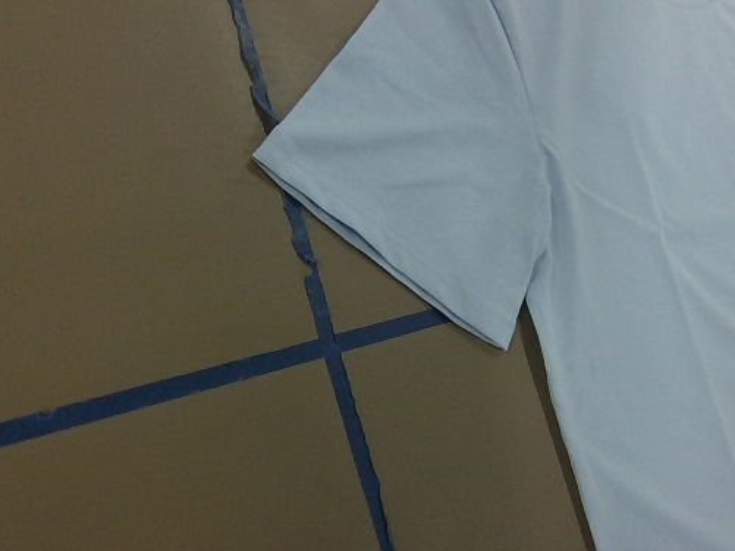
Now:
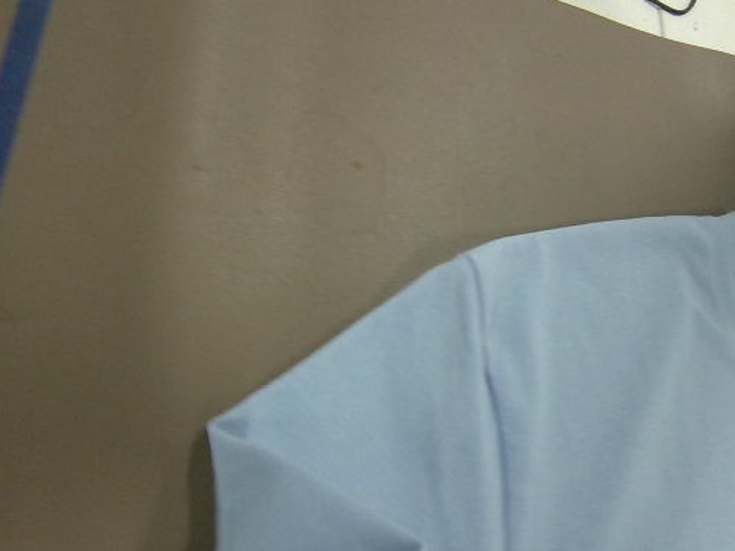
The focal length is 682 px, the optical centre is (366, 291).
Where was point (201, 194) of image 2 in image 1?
out of view
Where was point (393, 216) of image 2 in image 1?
out of view
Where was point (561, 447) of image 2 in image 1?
[526, 14]
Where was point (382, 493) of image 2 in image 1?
[451, 44]
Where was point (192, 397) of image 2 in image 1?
[351, 10]
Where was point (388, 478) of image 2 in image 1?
[451, 38]
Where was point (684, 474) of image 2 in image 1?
[590, 20]
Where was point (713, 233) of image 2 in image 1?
out of view
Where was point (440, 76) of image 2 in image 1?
out of view
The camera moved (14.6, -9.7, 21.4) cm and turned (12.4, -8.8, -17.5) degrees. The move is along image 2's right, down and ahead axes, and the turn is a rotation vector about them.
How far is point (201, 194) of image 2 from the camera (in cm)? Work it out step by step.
In image 1: out of view, so can't triangulate
Estimated depth: about 23.5 cm
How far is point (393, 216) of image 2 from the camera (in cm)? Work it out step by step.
In image 1: out of view, so can't triangulate
Estimated depth: about 26.3 cm
